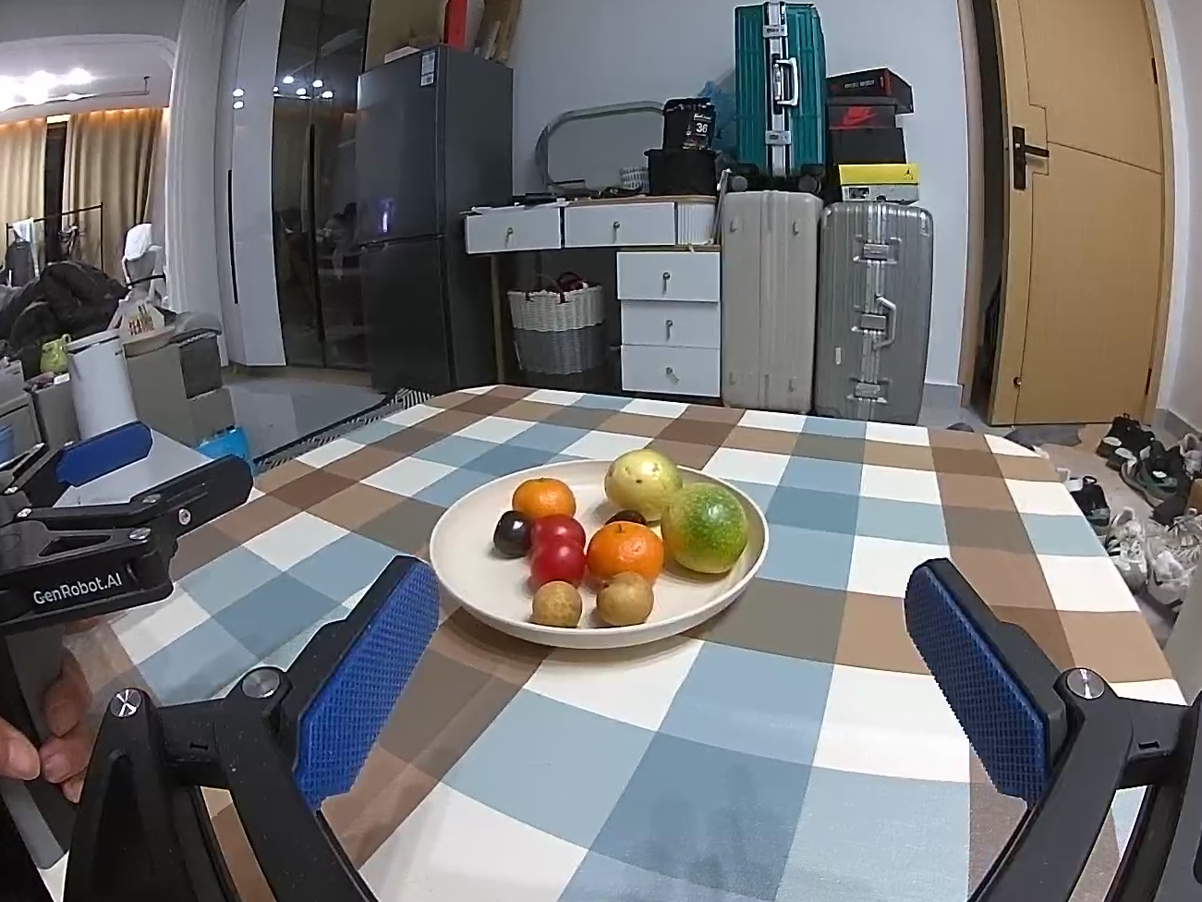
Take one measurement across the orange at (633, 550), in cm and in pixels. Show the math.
True span ≈ 4.1 cm
Endpoints: (588, 549), (663, 552)
Span in the image = √((663 - 588)² + (552 - 549)²) = 75 px
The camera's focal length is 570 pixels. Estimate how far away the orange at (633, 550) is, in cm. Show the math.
Depth = focal length · true span / span in the image = 570 · 4.1 / 75 = 31.2 cm
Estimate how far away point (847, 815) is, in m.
0.16
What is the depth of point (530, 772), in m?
0.18
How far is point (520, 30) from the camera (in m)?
2.17
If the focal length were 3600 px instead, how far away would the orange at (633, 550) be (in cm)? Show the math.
Depth = focal length · true span / span in the image = 3600 · 4.1 / 75 = 196.8 cm
